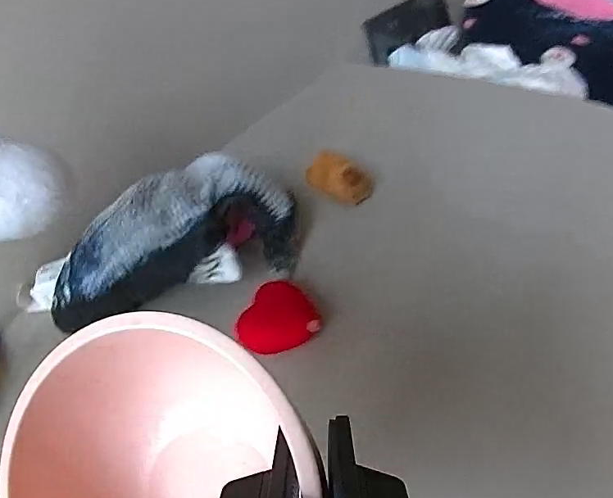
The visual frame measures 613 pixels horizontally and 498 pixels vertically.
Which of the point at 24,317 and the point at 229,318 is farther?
the point at 24,317

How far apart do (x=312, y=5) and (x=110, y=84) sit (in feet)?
0.830

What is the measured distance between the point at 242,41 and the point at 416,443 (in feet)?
1.419

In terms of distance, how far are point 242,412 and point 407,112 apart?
15.31 inches

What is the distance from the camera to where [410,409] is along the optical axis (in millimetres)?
239

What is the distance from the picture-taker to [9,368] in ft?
1.213

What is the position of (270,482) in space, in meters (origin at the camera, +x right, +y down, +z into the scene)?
(-0.007, 0.046, 0.091)

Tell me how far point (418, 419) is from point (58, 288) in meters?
0.281

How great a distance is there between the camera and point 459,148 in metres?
0.392

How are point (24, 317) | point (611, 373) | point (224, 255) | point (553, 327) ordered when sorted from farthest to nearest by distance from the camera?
1. point (24, 317)
2. point (224, 255)
3. point (553, 327)
4. point (611, 373)

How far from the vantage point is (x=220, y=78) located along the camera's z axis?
19.56 inches

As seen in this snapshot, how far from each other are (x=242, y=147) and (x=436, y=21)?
0.376 meters

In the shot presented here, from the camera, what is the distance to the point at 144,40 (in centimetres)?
43.0

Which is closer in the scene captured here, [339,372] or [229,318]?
[339,372]

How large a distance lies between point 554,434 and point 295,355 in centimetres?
15.1

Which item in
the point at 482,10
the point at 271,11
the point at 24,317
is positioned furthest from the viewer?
the point at 482,10

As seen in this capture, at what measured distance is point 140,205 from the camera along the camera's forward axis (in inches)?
12.74

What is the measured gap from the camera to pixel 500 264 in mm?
289

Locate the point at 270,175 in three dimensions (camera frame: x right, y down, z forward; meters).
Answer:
(-0.033, -0.066, 0.449)

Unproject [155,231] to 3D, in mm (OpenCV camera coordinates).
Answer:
(-97, -13, 314)

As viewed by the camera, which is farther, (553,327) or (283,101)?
(283,101)

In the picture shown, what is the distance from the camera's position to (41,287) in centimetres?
39.4

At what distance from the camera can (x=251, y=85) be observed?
524mm
